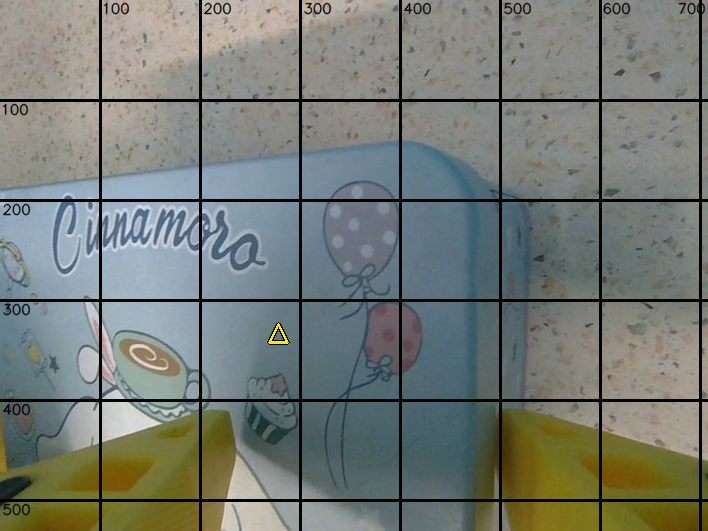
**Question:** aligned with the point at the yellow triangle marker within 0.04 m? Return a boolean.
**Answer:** True

